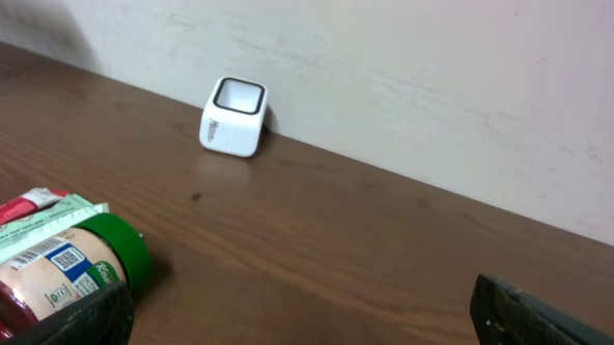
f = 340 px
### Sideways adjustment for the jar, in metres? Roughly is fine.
left 0.13 m

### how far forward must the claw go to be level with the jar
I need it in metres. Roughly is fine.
0.11 m

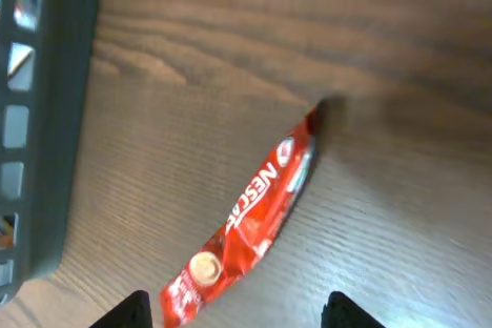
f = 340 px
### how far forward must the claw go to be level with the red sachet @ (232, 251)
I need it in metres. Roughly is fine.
0.07 m

